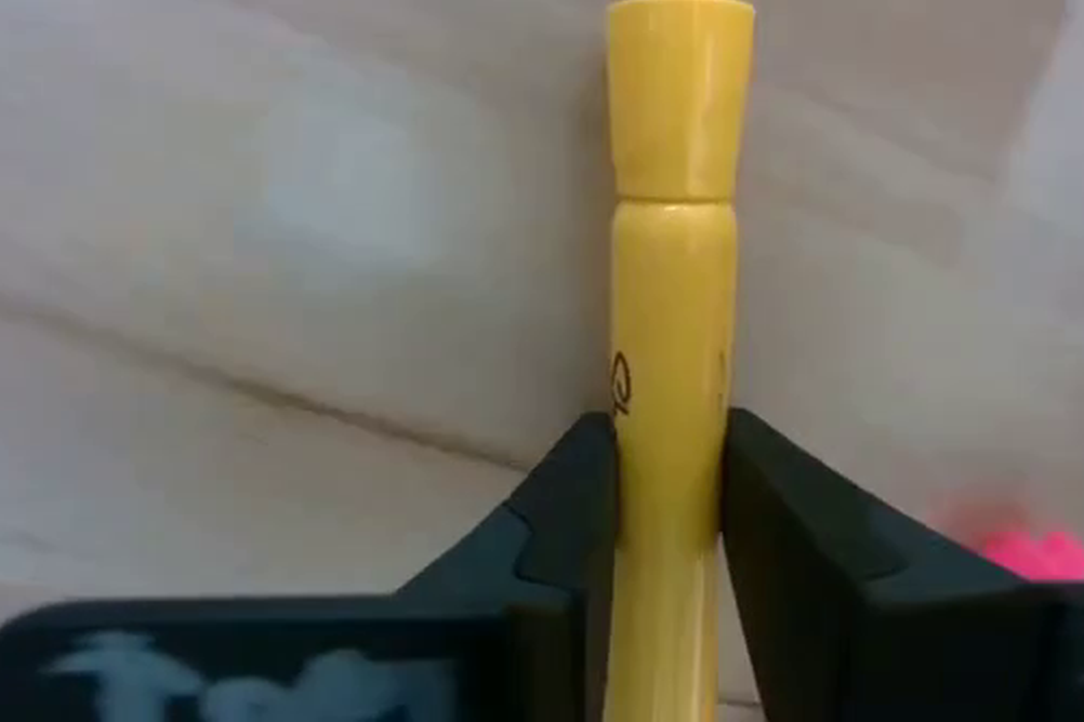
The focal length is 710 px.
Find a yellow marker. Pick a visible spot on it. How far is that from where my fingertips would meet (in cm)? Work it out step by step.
Where the fingertips would meet: at (679, 447), depth ≈ 10.9 cm
Yellow marker: at (680, 29), depth ≈ 8.1 cm
Forward = object depth - fingertip depth = 8.1 - 10.9 = -2.8 cm
Right of the fingertips ≈ -0.3 cm
Down from the fingertips ≈ -5.3 cm
Distance = √(forward² + right² + down²) = √((-2.8)² + (-0.3)² + (-5.3)²) = 6.0 cm
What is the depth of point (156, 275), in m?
0.10
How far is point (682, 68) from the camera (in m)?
0.08
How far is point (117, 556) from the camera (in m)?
0.11
